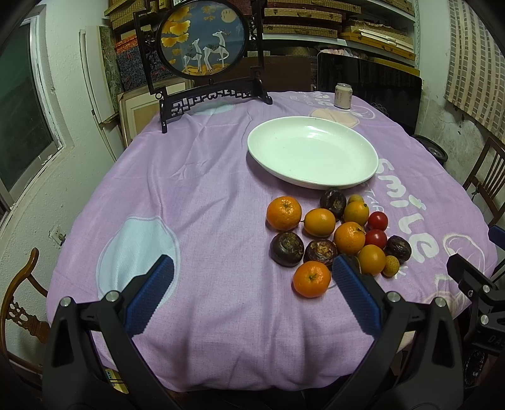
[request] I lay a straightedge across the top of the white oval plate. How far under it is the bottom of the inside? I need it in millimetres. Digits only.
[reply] 28
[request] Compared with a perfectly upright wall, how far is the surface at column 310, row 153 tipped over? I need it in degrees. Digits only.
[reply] 89
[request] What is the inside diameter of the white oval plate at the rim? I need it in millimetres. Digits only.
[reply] 246
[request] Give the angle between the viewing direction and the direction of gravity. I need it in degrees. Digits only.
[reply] 44
